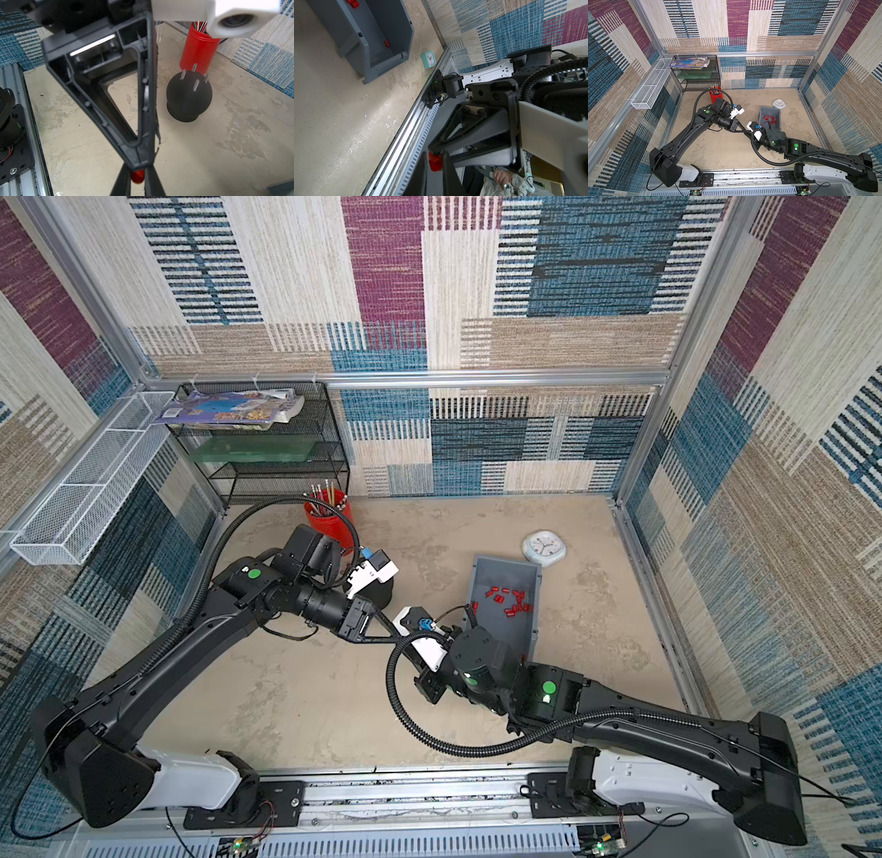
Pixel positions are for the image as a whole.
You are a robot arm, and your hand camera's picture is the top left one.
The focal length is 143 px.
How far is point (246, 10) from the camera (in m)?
0.09
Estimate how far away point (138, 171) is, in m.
0.09
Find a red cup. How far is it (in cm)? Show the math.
Pixel: (197, 51)
Edge pixels: (185, 44), (215, 52)
Size in pixels = √((215 - 185)² + (52 - 44)²) = 31 px
Real size ≈ 9.9 cm
Distance = focal length × real size / size in pixels = 143 × 9.9 / 31 = 45.7 cm
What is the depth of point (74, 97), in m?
0.09
